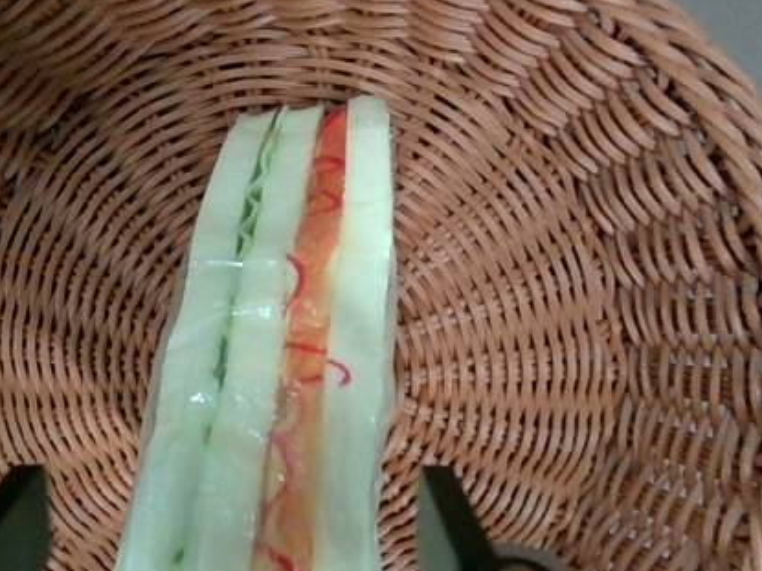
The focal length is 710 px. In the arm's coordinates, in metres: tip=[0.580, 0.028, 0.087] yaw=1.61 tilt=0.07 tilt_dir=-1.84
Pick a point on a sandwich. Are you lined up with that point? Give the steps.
Sandwich: at (278, 393)
Spot straight below the gripper: (238, 483)
Error right in the image ≈ 0.010 m
Error up in the image ≈ 0.025 m
Image right, in the arm's axes = (cos(yaw), sin(yaw)) = (cos(1.61), sin(1.61)) = (-0.039, 0.999)
Image up, in the arm's axes = (-sin(yaw), cos(yaw)) = (-0.999, -0.039)
Move = error right * image right + error up * image up = 0.010 * (-0.039, 0.999) + 0.025 * (-0.999, -0.039) = (-0.025, 0.009) m
Target = tip + move = (0.580, 0.028) + (-0.025, 0.009) = (0.555, 0.037) m
Distance to move = sqrt((-0.025)^2 + 0.009^2) = 0.027 m
Lined up (within 0.02 m)? 0.027 >= 0.02, so no
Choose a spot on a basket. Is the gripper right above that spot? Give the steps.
Basket: at (581, 173)
Spot straight below the gripper: (238, 483)
Error right in the image ≈ 0.097 m
Error up in the image ≈ 0.067 m
Image right, in the arm's axes = (cos(yaw), sin(yaw)) = (cos(1.61), sin(1.61)) = (-0.039, 0.999)
Image up, in the arm's axes = (-sin(yaw), cos(yaw)) = (-0.999, -0.039)
Move = error right * image right + error up * image up = 0.097 * (-0.039, 0.999) + 0.067 * (-0.999, -0.039) = (-0.071, 0.094) m
Target = tip + move = (0.580, 0.028) + (-0.071, 0.094) = (0.509, 0.122) m
Distance to move = sqrt((-0.071)^2 + 0.094^2) = 0.118 m
Lined up (within 0.02 m)? 0.118 >= 0.02, so no
